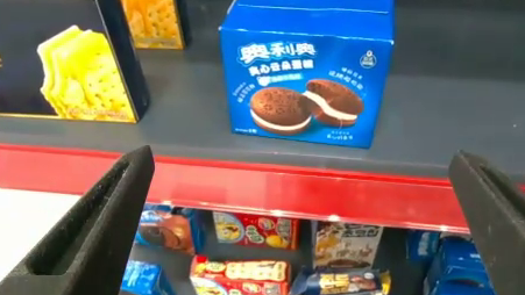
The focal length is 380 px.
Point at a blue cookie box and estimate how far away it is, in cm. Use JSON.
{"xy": [303, 33], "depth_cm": 23.7}
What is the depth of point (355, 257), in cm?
62.9
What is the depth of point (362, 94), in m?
0.258
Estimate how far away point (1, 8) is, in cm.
25.9
